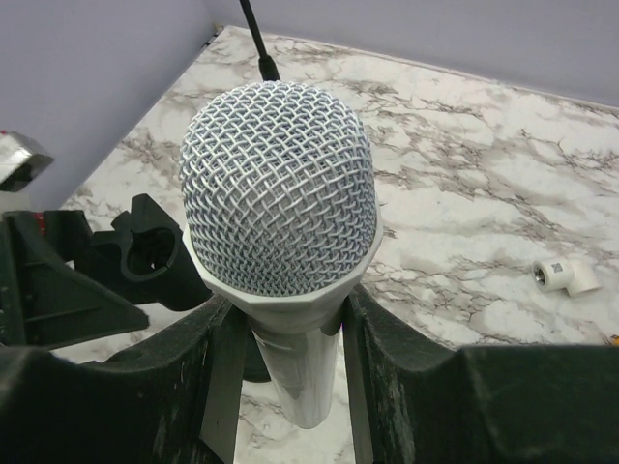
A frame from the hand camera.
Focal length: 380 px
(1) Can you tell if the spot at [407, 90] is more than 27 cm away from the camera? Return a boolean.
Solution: True
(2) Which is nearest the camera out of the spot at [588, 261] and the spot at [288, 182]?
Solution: The spot at [288, 182]
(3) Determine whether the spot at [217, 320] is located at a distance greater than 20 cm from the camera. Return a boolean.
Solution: False
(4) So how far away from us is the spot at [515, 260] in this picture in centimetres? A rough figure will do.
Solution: 48 cm
